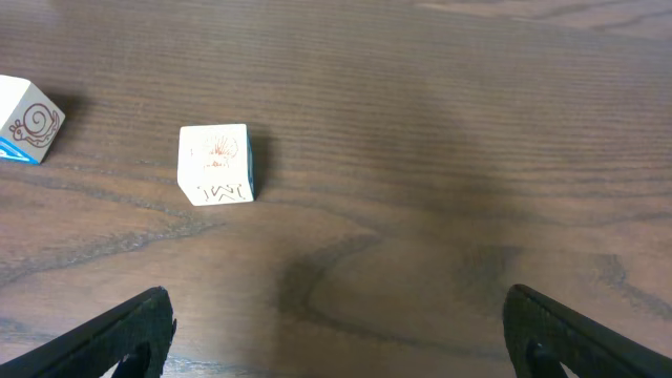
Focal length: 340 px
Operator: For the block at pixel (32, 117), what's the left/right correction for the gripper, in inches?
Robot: Approximately 5.6 inches to the left.
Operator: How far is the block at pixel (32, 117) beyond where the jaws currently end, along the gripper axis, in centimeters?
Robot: About 8.6 centimeters, forward only.
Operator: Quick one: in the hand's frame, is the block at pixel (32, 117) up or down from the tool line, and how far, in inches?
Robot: The gripper should go 1.4 inches up.
